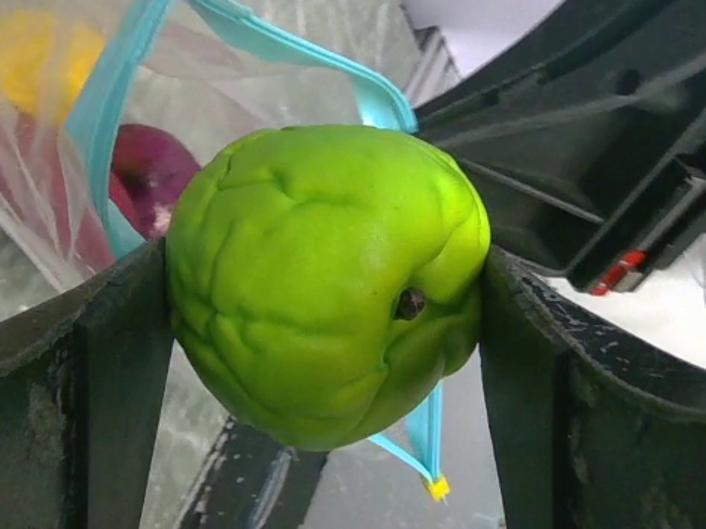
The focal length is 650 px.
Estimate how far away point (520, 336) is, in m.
0.102
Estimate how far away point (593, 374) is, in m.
0.074
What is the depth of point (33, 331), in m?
0.090
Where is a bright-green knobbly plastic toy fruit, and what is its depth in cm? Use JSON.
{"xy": [328, 237], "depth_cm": 10.8}
